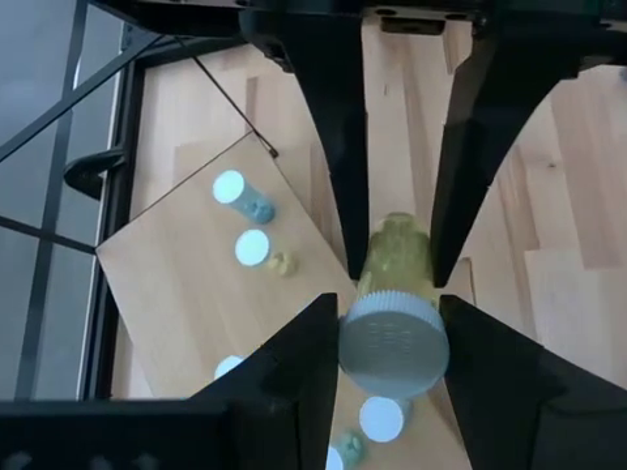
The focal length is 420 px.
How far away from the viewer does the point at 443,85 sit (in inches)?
15.86

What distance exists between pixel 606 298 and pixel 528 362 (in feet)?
1.027

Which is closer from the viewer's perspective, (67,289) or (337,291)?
(337,291)

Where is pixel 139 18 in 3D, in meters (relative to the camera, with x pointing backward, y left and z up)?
(-0.132, 0.052, 0.065)

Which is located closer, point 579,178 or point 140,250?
point 579,178

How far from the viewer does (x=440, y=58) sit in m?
0.411

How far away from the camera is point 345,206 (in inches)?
4.83

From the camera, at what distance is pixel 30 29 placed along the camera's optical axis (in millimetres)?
2154

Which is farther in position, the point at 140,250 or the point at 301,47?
the point at 140,250

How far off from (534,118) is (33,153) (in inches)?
81.74

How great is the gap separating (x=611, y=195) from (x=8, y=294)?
6.655 feet

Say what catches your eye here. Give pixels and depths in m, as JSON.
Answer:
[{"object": "white cap", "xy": [395, 351], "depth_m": 0.094}]

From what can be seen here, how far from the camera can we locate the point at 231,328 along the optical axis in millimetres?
361

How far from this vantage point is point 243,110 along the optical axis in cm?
47.6

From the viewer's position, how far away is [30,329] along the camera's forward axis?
166.4cm

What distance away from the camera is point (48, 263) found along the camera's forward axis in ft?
5.625

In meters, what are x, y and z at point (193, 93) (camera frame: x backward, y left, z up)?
(-0.507, 0.138, 0.165)

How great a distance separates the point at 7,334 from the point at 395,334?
201.4 cm
